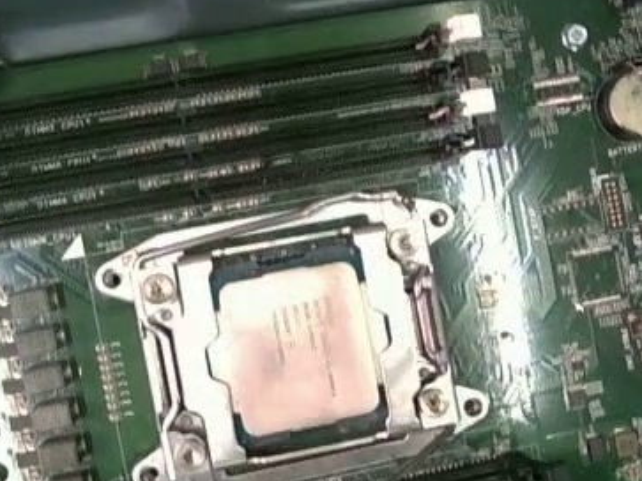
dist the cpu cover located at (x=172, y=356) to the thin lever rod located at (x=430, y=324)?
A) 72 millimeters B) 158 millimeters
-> A) 72 millimeters
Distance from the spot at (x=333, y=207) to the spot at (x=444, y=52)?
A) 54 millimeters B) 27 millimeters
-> A) 54 millimeters
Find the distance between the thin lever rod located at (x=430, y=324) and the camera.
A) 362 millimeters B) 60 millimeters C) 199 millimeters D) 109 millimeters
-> C) 199 millimeters
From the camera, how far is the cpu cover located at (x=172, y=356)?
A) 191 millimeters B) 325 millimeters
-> A) 191 millimeters
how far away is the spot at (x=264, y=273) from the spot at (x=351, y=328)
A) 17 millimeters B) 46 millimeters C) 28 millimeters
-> C) 28 millimeters
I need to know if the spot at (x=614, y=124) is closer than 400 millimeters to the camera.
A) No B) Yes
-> B) Yes
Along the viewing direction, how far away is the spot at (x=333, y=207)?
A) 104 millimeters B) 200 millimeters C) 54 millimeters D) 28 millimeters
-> B) 200 millimeters
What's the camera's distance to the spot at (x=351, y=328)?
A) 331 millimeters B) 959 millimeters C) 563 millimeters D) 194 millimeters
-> D) 194 millimeters
